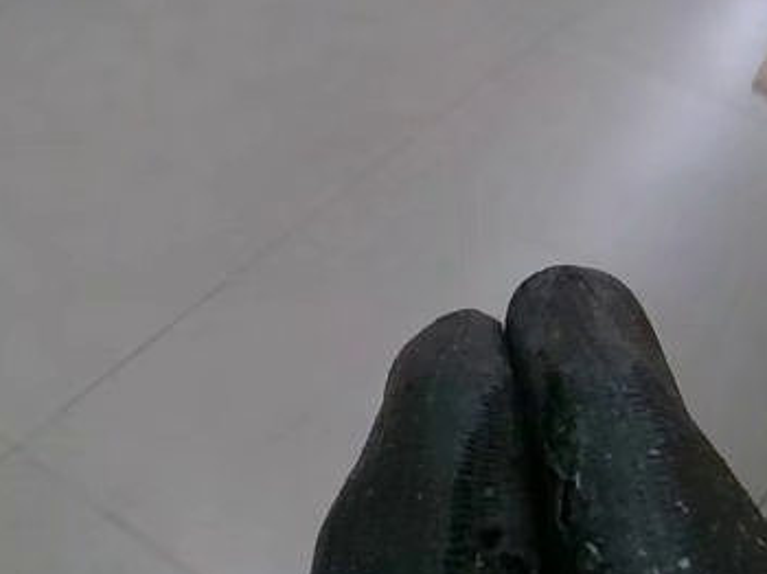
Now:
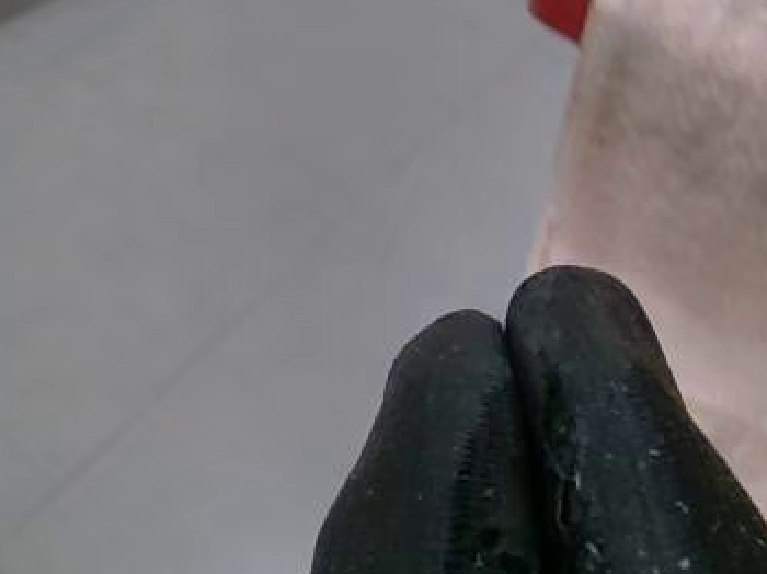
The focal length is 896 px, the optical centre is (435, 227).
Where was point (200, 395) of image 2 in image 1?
[254, 294]
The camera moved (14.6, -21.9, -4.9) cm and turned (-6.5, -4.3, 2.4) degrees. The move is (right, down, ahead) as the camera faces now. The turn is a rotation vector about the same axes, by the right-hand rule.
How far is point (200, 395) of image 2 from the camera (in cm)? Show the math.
In image 1: (254, 294)
Lens distortion: small
Corrected for the turn = (254, 294) rotated by (6.5, 4.3, -2.4) degrees = (324, 198)
Shift in y = 198 − 395 = -197 px
Pixels from centre = 198 − 227 = -29 px
Depth = (focal length × move down − pixels from centre × move ahead) ÷ shift = (896 × (-21.9) − (-29) × (-4.9)) ÷ (-197) = (-19622.4 − 142.1) ÷ (-197) = -19764.5 ÷ (-197) = 100.3 cm
